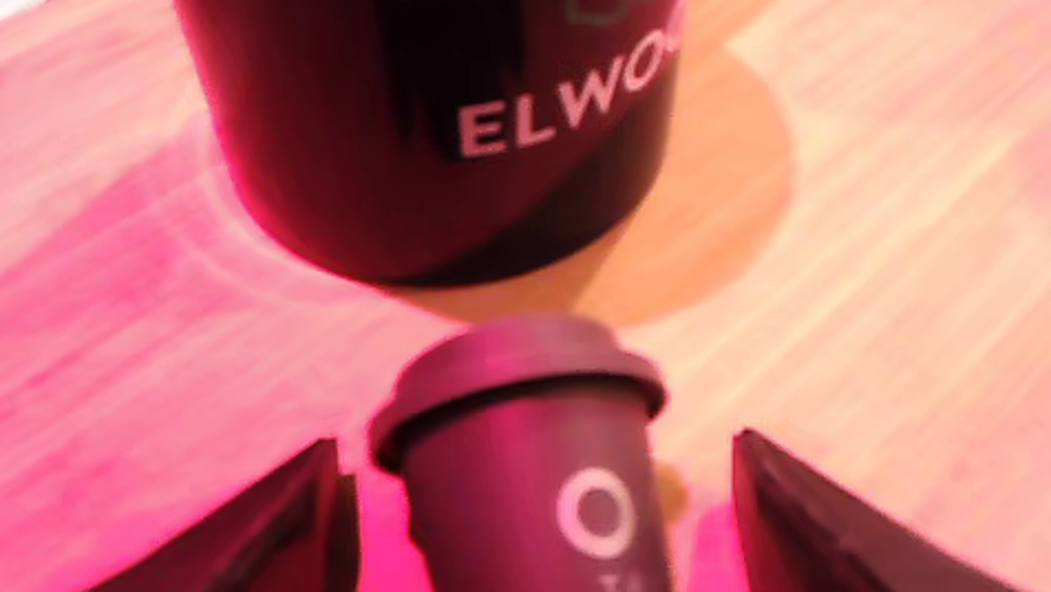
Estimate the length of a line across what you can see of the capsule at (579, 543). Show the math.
True span ≈ 2.6 cm
Opposite edges: (424, 558), (666, 536)
Apparent span = √((666 − 424)² + (558 − 536)²) = 243 px
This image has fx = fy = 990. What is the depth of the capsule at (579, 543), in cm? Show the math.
Depth = focal length × true span ÷ apparent span = 990 × 2.6 ÷ 243 = 10.6 cm
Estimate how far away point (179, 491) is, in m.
0.138
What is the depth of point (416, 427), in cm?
10.7
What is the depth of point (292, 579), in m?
0.107
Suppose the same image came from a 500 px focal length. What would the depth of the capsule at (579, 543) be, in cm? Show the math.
Depth = focal length × true span ÷ apparent span = 500 × 2.6 ÷ 243 = 5.3 cm
